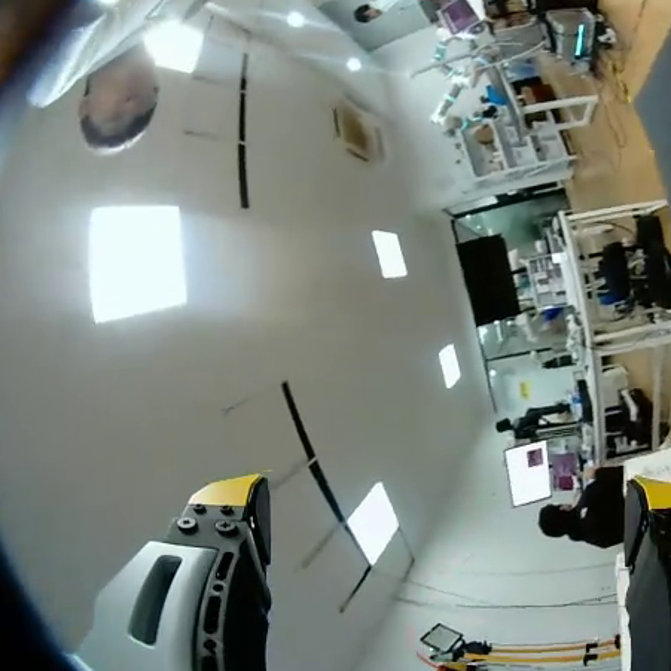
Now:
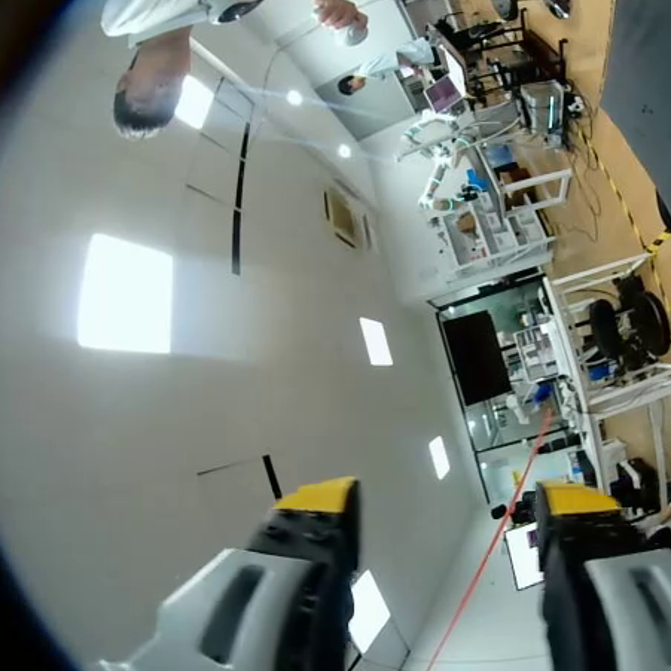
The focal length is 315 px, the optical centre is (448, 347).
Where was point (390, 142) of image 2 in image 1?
[403, 58]
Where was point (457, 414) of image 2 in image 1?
[469, 322]
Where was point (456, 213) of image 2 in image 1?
[473, 125]
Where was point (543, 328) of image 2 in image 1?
[555, 257]
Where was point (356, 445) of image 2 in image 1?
[369, 359]
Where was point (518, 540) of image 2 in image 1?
[518, 458]
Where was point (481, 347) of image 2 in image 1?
[492, 267]
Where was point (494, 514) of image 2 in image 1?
[499, 426]
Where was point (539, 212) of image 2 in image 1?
[562, 131]
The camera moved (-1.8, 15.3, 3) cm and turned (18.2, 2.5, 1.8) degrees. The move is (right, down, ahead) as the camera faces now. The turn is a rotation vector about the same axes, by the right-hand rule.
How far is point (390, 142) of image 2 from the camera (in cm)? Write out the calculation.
Match in image 1: (403, 58)
Lens distortion: too large to triangulate
Depth: about 488.1 cm
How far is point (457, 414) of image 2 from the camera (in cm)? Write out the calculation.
Match in image 1: (469, 322)
Lens distortion: small
Without the rotation = (469, 322) rotated by (-18.2, -2.5, -1.8) degrees = (456, 423)
Shift in y = 423 - 414 = 9 px, too small to triangulate
Depth: about 601.7 cm
